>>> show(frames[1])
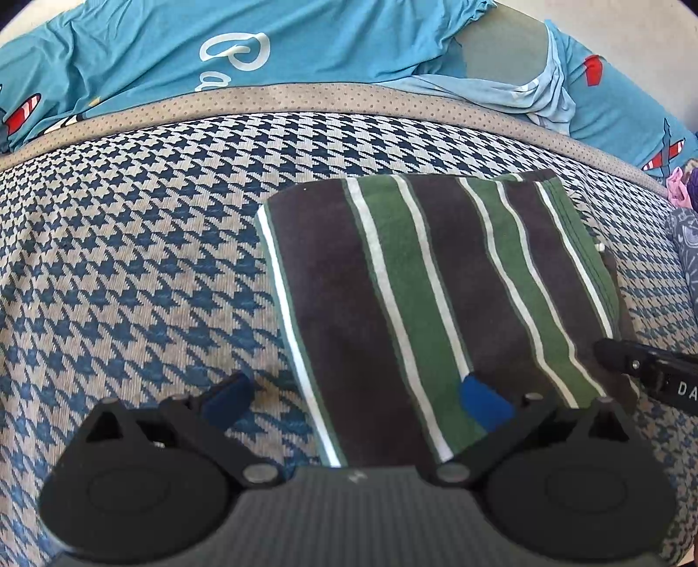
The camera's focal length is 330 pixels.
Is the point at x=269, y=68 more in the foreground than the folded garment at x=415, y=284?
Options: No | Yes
No

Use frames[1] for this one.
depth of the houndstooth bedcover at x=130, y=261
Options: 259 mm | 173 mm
173 mm

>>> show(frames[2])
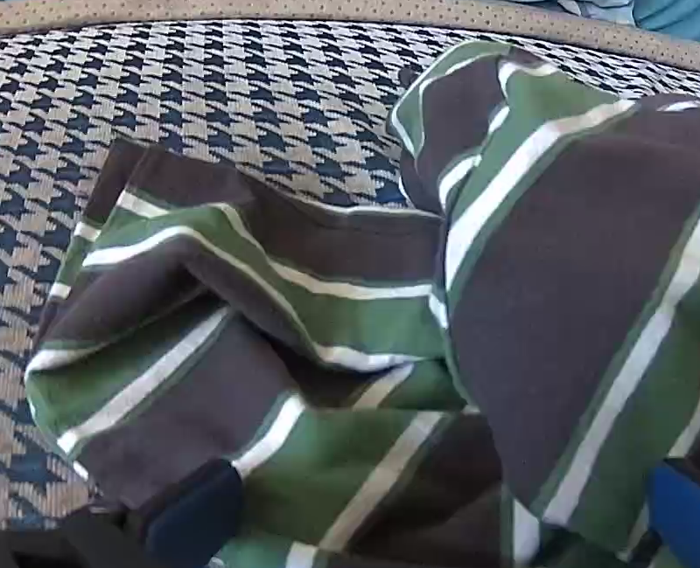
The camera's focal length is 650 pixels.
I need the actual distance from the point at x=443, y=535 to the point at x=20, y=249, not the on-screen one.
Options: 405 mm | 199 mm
199 mm

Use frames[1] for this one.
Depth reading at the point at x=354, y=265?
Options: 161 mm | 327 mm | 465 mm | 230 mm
161 mm

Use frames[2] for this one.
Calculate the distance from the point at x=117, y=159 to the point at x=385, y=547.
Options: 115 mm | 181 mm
181 mm

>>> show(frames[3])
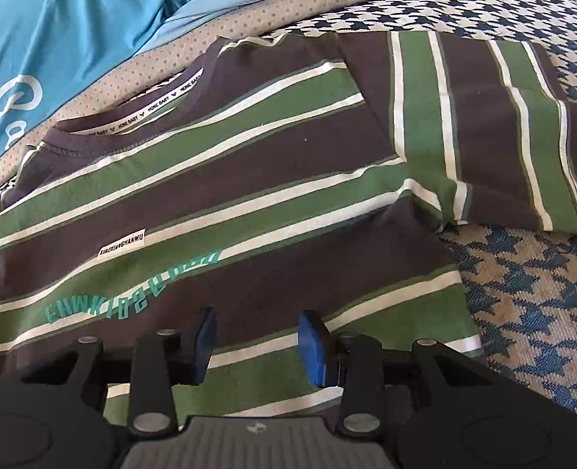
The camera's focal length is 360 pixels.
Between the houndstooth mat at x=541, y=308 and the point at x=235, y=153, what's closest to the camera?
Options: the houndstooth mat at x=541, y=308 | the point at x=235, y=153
the houndstooth mat at x=541, y=308

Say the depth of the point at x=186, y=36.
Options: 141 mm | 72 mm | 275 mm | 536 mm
275 mm

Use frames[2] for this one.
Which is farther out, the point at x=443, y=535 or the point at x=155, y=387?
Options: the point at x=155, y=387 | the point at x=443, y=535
the point at x=155, y=387

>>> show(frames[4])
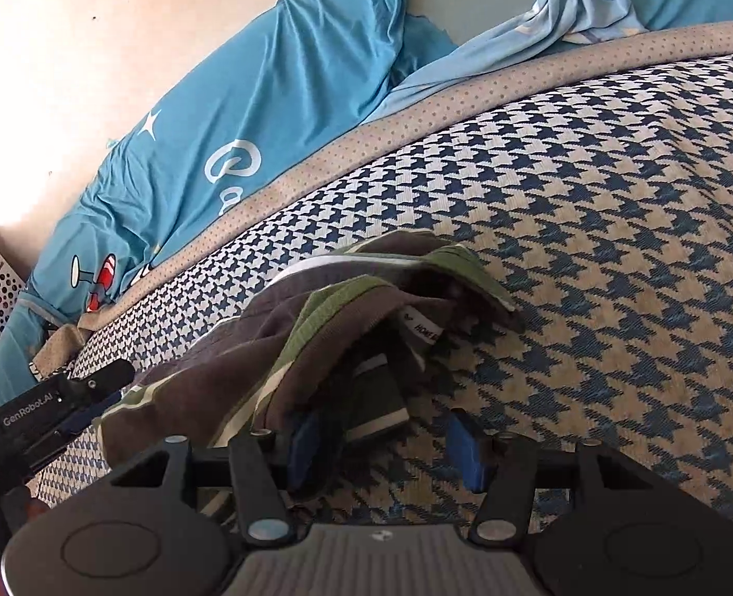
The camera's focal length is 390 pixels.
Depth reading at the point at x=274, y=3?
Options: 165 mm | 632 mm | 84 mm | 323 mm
323 mm

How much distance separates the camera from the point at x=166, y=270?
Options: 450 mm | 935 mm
450 mm

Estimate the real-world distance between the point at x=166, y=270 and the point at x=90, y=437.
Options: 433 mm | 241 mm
241 mm

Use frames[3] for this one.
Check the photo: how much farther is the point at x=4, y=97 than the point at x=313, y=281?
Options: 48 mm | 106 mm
106 mm

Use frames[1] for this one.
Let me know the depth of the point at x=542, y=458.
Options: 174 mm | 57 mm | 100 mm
57 mm

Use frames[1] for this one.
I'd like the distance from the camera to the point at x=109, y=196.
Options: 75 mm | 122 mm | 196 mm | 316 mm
196 mm

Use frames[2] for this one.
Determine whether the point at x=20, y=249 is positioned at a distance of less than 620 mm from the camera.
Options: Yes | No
Yes

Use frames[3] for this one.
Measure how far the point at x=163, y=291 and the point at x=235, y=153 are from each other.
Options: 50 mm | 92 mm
92 mm

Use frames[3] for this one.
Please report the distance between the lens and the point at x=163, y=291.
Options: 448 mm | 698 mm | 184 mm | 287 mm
184 mm

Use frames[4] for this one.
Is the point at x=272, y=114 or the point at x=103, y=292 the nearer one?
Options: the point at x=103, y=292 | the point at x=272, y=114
the point at x=272, y=114

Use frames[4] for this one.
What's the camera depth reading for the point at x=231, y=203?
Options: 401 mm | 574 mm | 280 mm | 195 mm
401 mm

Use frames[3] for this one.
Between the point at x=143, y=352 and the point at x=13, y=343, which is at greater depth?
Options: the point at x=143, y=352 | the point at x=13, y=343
the point at x=13, y=343

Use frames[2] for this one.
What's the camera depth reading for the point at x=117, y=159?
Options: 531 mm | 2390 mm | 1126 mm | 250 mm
250 mm

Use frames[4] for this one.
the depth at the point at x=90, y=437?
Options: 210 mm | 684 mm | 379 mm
379 mm

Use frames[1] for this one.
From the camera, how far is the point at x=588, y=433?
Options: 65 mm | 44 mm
65 mm

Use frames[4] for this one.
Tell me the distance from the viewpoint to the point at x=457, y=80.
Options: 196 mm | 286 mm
286 mm

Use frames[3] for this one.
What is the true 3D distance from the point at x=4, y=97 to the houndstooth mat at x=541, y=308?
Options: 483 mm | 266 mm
483 mm

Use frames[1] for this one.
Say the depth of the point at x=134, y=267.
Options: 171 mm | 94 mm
171 mm

